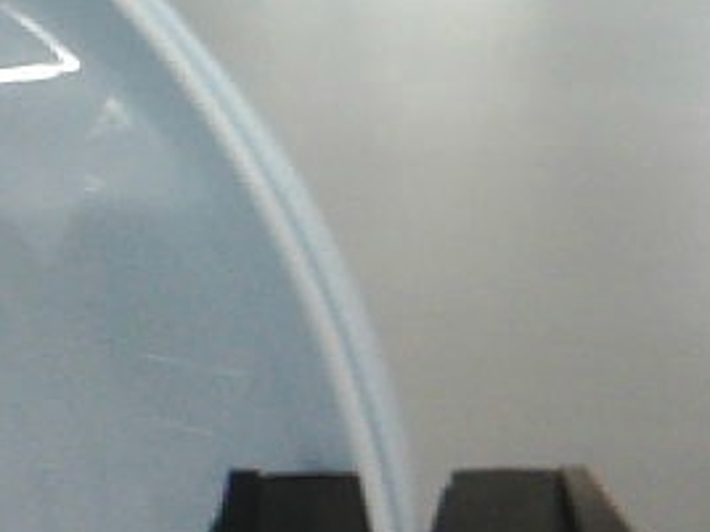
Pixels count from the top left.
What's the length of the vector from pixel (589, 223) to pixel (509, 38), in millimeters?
Around 882mm, point to point.
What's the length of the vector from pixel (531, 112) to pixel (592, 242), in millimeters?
Around 524mm, point to point.
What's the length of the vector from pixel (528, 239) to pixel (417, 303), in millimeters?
Around 262mm, point to point.
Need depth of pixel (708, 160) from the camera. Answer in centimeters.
It's about 235.8cm away.
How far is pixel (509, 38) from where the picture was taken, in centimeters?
Approximately 293.1cm.
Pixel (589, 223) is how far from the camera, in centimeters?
About 217.0cm from the camera.
